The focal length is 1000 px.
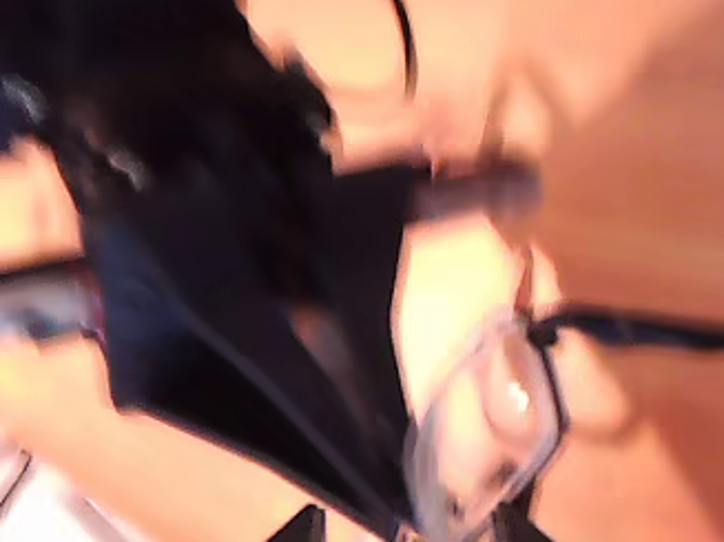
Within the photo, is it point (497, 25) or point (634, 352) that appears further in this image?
point (497, 25)

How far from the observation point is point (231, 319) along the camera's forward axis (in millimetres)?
203

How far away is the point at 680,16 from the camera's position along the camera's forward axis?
0.320m

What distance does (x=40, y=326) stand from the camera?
225mm

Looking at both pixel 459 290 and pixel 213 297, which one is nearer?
pixel 213 297

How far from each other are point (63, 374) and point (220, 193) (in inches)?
13.98

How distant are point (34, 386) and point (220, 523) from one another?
185mm

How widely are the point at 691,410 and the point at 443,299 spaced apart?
0.104 metres

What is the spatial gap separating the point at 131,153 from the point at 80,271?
28mm

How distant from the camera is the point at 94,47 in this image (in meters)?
0.253

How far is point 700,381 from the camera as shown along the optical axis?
0.934ft

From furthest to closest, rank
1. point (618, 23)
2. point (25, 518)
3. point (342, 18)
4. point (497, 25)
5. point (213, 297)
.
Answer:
point (25, 518)
point (342, 18)
point (497, 25)
point (618, 23)
point (213, 297)

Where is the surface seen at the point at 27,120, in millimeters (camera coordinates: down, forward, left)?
(-38, 264, 86)

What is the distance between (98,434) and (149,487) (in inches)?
2.16

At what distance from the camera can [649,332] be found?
0.300 metres

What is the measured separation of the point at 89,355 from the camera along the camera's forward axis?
520mm

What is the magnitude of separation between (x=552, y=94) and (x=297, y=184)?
15.3cm

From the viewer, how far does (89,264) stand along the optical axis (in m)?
0.209

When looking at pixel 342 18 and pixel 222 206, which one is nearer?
pixel 222 206

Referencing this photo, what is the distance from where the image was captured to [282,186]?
226mm

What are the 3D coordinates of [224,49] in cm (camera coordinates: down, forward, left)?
(-5.5, 25.7, 3.4)

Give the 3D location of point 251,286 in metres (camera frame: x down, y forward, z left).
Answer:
(0.003, 0.208, 0.023)

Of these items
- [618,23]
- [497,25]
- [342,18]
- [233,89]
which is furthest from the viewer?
[342,18]
